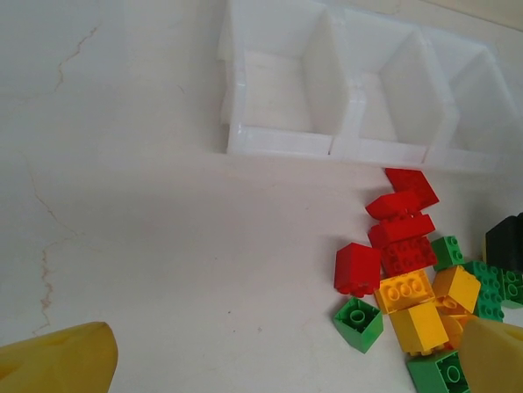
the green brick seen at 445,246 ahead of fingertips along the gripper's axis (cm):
24.3
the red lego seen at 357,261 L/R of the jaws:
right
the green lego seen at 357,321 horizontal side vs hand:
right
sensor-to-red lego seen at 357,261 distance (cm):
31.5
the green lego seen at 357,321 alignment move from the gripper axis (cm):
right: 6.4, then down: 14.5
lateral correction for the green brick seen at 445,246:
right
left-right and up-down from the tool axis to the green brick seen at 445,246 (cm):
right: 17.0, then down: 12.0
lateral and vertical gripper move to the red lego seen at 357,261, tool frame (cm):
right: 6.7, then down: 10.6
